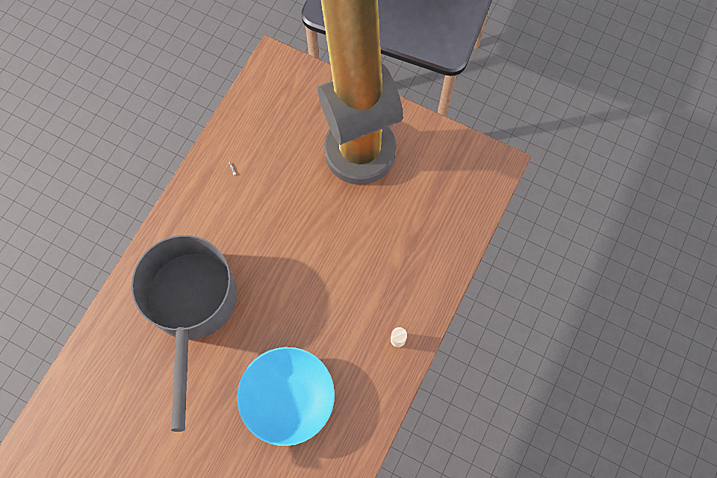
depth of the pot: 1.4 m.
